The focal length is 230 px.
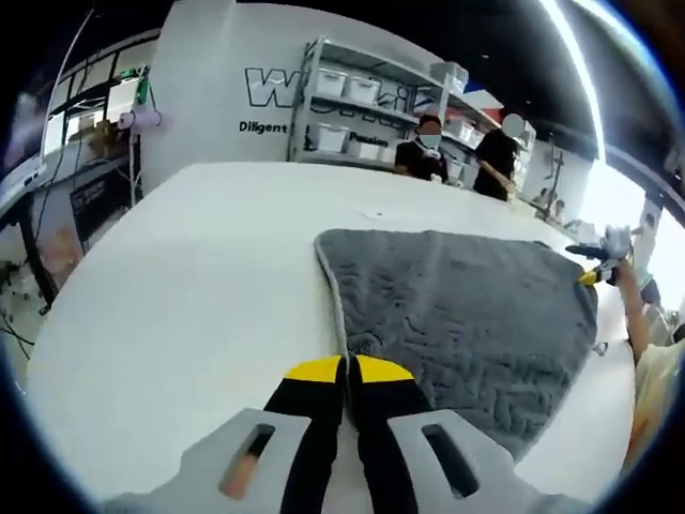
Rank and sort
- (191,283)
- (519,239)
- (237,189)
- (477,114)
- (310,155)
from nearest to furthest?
(191,283)
(237,189)
(519,239)
(310,155)
(477,114)

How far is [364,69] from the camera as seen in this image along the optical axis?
1960 mm

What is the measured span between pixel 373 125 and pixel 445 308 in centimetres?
288.0

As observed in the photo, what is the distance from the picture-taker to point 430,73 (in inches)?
84.44

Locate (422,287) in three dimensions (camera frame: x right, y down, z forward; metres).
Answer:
(0.075, 0.030, 0.214)

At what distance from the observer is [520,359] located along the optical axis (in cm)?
13.0

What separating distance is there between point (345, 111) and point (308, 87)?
918 millimetres

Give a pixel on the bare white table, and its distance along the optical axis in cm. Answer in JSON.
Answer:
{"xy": [203, 278], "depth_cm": 17.7}

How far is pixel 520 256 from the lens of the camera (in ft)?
1.157

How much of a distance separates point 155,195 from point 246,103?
2.173 metres

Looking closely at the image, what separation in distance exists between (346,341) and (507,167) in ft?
6.968

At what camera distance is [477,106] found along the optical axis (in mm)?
2936

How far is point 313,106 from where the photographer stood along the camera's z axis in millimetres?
2113

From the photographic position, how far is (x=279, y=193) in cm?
44.0

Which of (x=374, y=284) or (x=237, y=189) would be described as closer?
(x=374, y=284)

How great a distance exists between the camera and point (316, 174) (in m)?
0.678

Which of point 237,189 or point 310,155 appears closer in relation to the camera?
point 237,189

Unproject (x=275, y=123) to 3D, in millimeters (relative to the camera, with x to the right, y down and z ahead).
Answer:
(-766, -1446, 2069)
